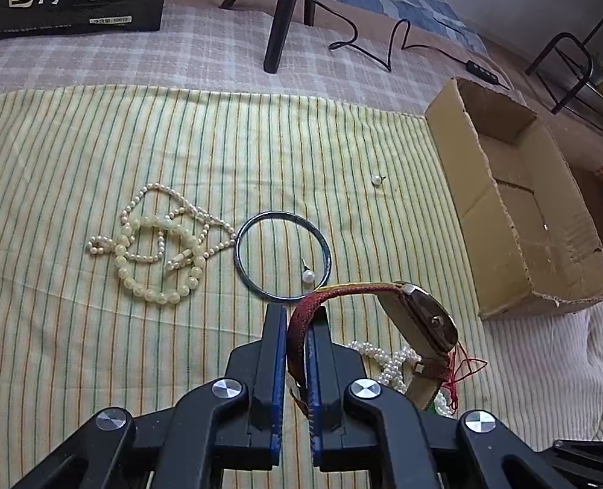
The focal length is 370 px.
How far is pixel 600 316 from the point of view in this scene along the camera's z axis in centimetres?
36.5

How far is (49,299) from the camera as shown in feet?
0.619

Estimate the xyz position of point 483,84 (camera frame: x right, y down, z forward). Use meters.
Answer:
(0.307, -0.263, 0.526)

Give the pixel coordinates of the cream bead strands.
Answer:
[160,252]

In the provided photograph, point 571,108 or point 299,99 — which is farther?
point 571,108

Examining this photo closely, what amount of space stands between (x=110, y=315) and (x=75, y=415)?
66mm

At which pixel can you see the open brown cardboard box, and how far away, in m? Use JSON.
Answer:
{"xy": [521, 215], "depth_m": 0.375}

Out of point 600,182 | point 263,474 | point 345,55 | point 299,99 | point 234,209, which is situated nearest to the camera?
point 263,474

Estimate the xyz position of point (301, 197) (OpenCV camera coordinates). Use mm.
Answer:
(0, -37, 291)

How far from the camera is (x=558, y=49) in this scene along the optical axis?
148.6cm

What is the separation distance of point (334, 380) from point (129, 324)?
0.534 ft

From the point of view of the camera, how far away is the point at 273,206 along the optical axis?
276 millimetres

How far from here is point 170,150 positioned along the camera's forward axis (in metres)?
0.267

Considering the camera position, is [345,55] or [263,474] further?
[345,55]

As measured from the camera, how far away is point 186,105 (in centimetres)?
29.4

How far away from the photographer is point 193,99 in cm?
29.8

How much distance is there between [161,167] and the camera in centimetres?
25.8

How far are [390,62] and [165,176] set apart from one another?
34.9 cm

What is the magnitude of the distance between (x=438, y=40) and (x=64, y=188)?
0.611 meters
